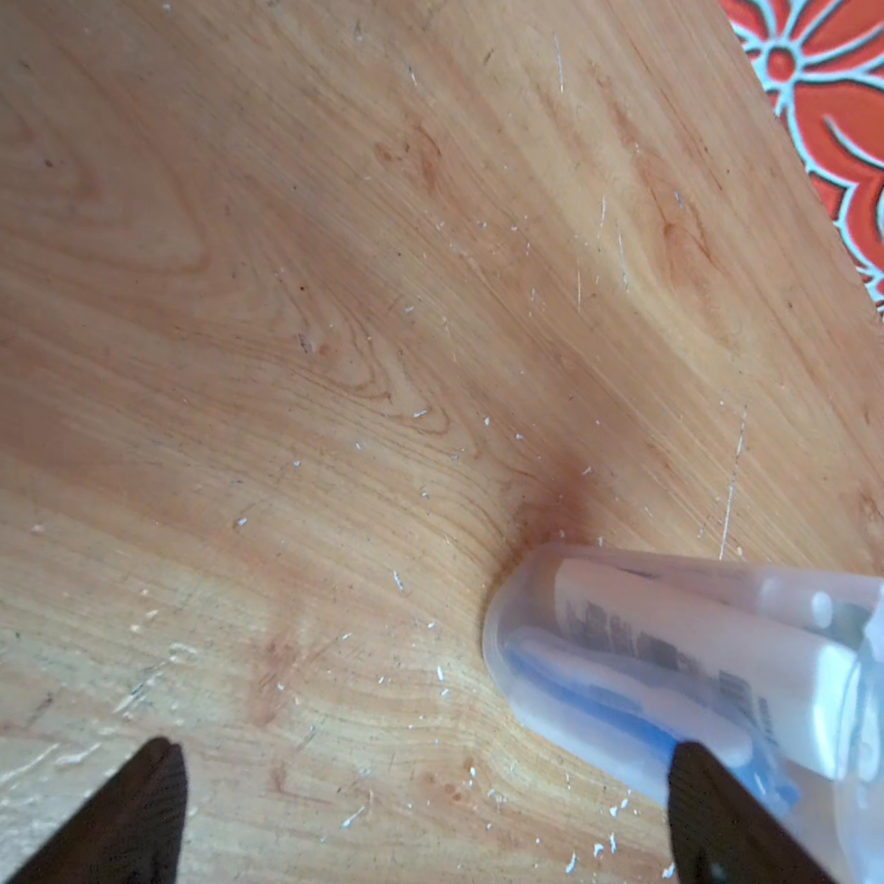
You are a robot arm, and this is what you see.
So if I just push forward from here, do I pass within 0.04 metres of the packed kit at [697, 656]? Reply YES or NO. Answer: NO
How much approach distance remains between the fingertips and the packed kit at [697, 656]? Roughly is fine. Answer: 6 centimetres
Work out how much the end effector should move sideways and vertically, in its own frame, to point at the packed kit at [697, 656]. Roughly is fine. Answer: 8 centimetres right, 4 centimetres down
